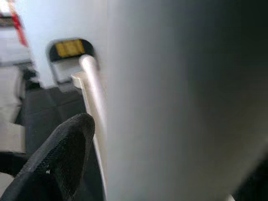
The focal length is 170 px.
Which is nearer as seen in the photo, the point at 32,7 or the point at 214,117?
the point at 214,117

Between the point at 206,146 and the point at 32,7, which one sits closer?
the point at 206,146

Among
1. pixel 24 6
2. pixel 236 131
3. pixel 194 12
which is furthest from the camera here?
pixel 24 6

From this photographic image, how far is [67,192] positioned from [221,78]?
0.095 m

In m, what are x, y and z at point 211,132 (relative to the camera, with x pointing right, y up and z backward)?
(0.029, -0.012, -0.065)

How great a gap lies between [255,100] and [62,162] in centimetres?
9.4

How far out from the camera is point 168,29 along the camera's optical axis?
0.422 ft

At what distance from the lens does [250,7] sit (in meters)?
0.117

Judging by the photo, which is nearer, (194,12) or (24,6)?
(194,12)

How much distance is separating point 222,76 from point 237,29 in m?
0.049

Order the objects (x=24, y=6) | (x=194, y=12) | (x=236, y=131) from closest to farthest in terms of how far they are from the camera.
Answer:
(x=236, y=131), (x=194, y=12), (x=24, y=6)

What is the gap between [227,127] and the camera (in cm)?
6.2

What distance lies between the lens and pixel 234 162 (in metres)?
0.061

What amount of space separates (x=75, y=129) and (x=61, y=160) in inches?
0.66

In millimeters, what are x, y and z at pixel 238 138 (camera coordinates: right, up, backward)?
(37, -14, -61)

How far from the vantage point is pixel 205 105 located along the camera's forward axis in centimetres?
9.9

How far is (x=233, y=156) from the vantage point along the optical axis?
0.200 feet

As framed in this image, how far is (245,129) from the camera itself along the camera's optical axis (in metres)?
0.060

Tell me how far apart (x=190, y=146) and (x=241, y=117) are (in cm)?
2.2

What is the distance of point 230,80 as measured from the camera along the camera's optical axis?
0.302 ft

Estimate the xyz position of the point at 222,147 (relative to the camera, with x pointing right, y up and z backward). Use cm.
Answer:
(3.2, -1.7, -6.2)

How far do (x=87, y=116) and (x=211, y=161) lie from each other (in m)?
0.063

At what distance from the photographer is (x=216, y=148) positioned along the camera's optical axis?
0.065 m
